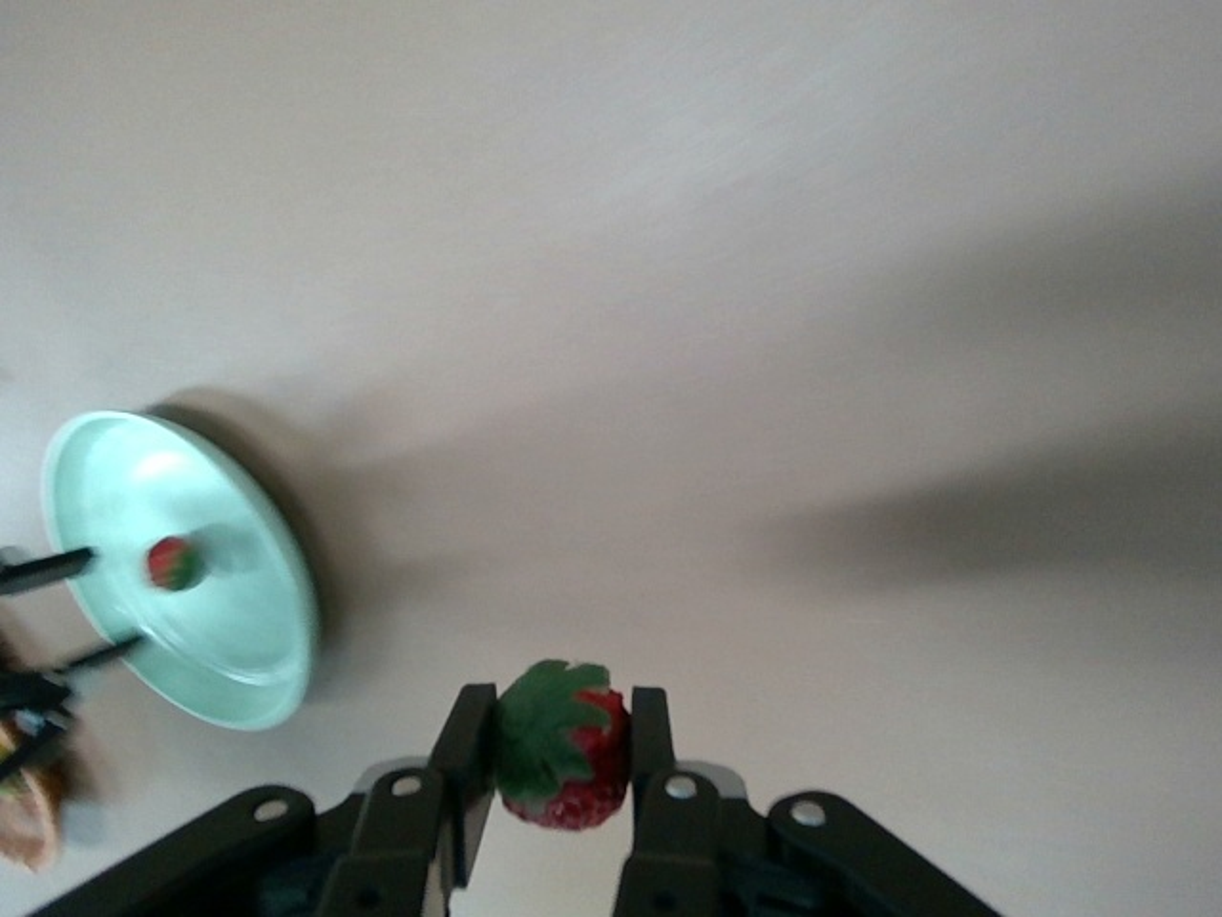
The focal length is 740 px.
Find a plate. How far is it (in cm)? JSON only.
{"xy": [128, 478], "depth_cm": 42.8}
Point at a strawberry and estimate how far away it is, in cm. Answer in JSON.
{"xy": [562, 721], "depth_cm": 13.9}
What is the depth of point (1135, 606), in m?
0.24
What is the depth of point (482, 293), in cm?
29.5
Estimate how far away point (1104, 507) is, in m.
0.23
